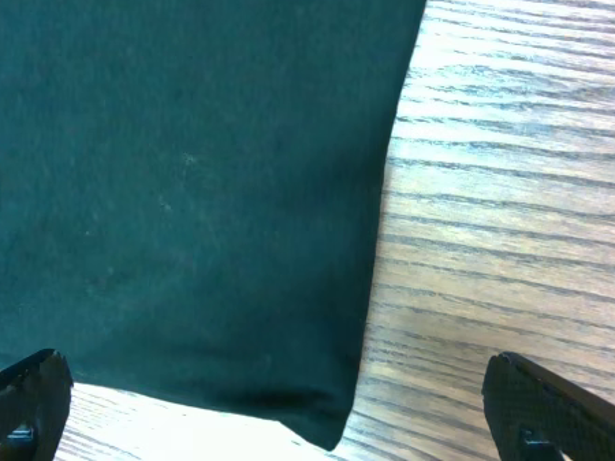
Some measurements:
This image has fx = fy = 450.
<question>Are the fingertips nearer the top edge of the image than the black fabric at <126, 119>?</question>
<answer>No.</answer>
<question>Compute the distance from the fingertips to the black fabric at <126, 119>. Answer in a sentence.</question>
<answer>The distance from the fingertips to the black fabric at <126, 119> is 13.5 cm.</answer>
